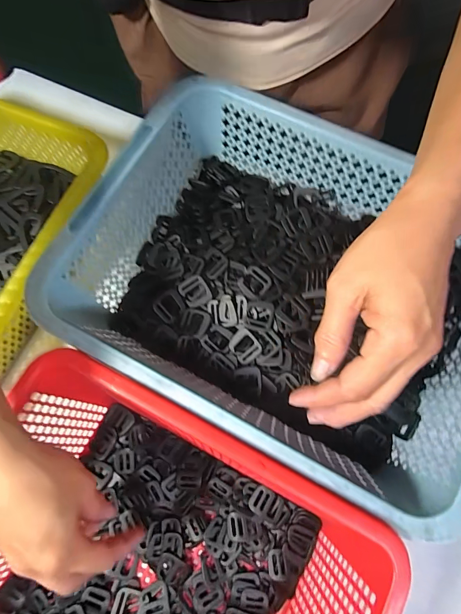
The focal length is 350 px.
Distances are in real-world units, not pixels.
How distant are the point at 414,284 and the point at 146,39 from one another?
0.465 meters

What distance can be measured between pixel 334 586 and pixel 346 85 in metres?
0.514

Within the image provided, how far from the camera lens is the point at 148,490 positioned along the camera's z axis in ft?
1.110

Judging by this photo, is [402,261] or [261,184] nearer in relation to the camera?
[402,261]

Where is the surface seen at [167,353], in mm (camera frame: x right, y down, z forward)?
(-64, 48, 361)

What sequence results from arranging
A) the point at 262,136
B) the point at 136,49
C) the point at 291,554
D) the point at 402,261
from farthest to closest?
the point at 136,49 → the point at 262,136 → the point at 291,554 → the point at 402,261

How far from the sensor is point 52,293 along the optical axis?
0.300m

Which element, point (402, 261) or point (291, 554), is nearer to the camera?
point (402, 261)

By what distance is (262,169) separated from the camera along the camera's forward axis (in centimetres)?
40.8

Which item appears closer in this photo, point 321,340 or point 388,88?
point 321,340

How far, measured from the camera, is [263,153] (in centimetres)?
39.0

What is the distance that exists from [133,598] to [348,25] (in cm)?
59.0

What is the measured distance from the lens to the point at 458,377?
0.976ft

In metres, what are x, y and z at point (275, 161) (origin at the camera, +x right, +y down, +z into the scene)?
(0.052, -0.163, 0.391)

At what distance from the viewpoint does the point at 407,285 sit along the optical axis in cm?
17.1

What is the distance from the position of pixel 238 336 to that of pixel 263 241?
10.8 cm

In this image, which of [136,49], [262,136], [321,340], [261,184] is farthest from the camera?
[136,49]

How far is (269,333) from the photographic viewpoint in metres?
0.354

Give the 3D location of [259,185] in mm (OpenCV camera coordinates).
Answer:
(36, -142, 411)

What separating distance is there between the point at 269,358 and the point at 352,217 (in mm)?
190

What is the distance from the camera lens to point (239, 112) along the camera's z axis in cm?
36.3

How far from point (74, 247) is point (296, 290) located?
22.1cm

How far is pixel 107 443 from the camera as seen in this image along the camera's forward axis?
35.6 centimetres
